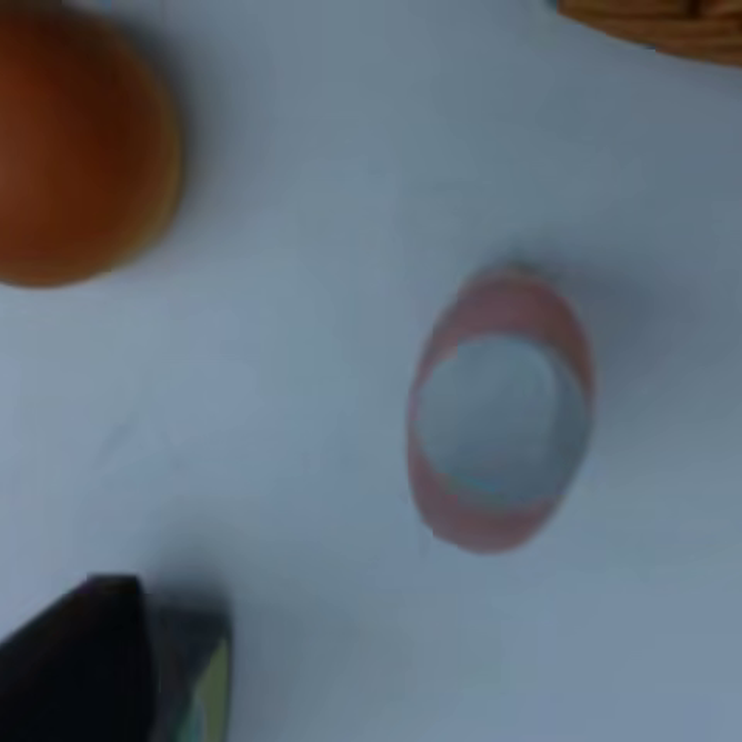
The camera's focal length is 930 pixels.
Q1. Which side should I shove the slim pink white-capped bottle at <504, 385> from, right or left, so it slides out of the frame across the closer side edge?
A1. left

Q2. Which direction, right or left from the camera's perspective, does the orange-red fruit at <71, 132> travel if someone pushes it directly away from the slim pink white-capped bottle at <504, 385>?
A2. left

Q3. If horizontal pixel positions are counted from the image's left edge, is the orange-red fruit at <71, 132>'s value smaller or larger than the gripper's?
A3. smaller

